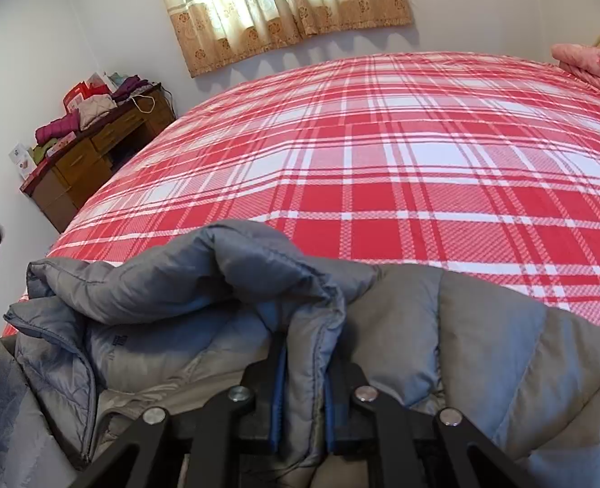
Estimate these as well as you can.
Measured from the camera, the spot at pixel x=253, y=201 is 22.9 cm away.
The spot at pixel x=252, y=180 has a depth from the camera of 25.8 cm.
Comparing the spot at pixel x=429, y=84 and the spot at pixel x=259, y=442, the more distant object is the spot at pixel x=429, y=84.
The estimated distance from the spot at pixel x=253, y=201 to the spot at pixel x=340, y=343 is 15.7 cm.
